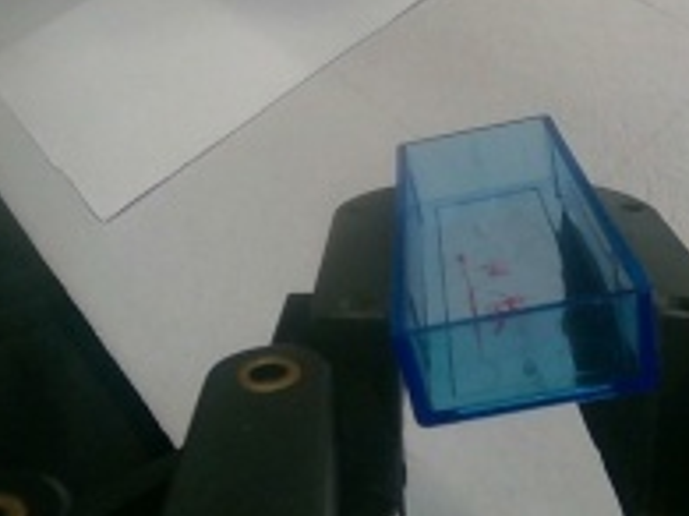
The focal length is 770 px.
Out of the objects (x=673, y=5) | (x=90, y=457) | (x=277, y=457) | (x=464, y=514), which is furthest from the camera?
(x=673, y=5)

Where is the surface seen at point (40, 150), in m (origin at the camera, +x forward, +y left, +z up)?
(0.270, 0.102, 0.037)

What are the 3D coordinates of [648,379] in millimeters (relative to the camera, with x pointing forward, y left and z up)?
(71, -29, -12)

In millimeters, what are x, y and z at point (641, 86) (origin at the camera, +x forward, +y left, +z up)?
(228, -92, 53)

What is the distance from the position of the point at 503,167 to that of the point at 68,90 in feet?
0.668

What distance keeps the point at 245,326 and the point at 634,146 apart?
123 mm

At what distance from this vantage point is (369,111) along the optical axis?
9.72 inches

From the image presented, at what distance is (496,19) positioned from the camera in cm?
25.6

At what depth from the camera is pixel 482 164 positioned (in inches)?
5.12

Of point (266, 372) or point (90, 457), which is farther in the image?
point (90, 457)

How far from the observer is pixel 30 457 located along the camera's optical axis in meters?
0.220

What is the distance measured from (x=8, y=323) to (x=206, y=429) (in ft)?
0.651

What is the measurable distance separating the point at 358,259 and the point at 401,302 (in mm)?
12

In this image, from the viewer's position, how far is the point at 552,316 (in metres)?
0.072

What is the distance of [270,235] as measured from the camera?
0.230 metres

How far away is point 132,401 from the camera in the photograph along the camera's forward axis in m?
0.221

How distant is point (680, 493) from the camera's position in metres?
0.077

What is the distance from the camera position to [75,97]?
0.916ft

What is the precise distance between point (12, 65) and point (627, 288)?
281 mm

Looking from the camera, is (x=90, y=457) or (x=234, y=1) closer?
(x=90, y=457)

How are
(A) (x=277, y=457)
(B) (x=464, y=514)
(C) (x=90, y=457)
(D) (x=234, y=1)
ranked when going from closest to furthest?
1. (A) (x=277, y=457)
2. (B) (x=464, y=514)
3. (C) (x=90, y=457)
4. (D) (x=234, y=1)

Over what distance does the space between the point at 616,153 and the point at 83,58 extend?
0.641 ft

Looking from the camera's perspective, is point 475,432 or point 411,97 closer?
point 475,432
